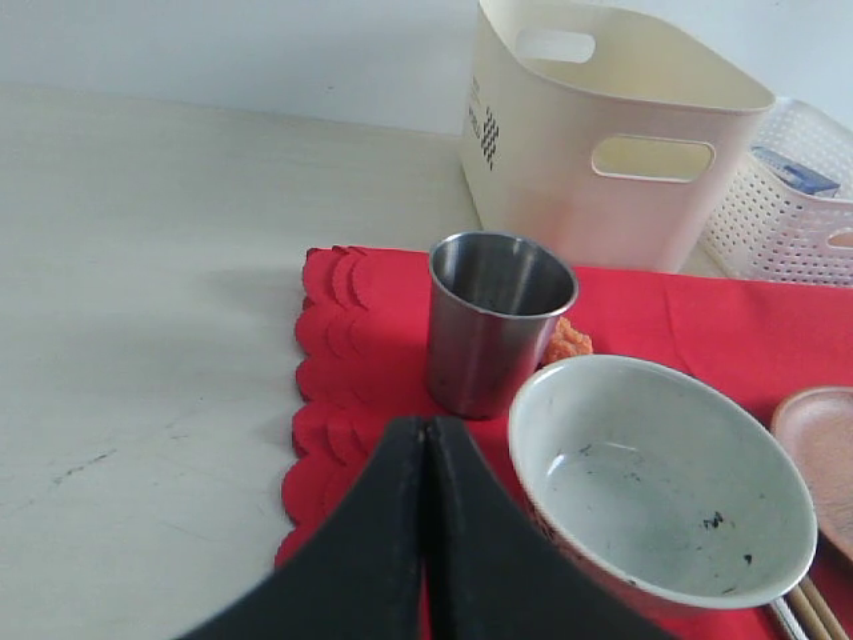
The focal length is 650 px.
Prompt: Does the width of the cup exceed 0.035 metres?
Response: Yes.

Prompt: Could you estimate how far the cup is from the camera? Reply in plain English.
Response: The camera sees the cup at a depth of 0.358 metres.

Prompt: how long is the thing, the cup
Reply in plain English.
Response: Tip to tip, the cup measures about 0.095 metres.

